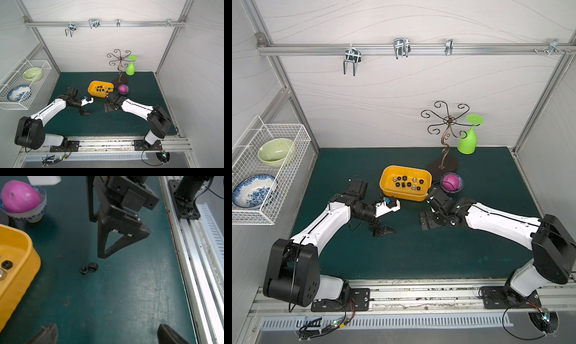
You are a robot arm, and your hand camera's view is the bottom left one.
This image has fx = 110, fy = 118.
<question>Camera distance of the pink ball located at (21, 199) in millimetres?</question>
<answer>approx. 241 millimetres</answer>
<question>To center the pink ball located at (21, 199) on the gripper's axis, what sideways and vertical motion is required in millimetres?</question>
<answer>192 millimetres left and 110 millimetres up</answer>
